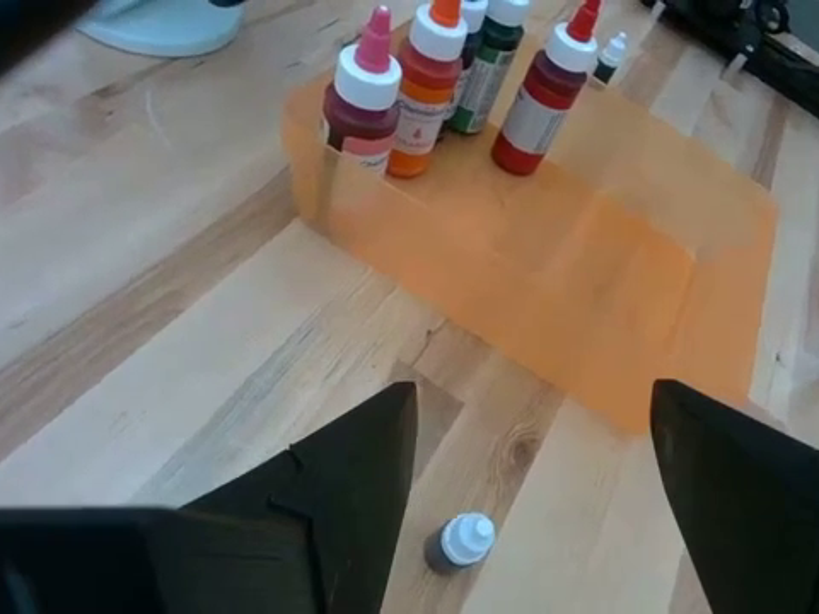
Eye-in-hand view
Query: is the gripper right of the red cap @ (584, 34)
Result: no
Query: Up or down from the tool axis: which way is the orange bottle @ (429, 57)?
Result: up
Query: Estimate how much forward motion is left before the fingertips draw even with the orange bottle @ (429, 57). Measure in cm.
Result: 20.4
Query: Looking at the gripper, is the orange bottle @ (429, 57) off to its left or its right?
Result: left
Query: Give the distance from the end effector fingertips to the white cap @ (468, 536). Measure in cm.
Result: 11.3
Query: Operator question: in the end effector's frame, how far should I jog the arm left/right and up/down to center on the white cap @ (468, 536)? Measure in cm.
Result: left: 1.8, down: 9.1
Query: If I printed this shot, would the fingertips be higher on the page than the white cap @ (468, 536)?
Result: yes
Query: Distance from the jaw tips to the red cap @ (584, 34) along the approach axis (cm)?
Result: 24.2
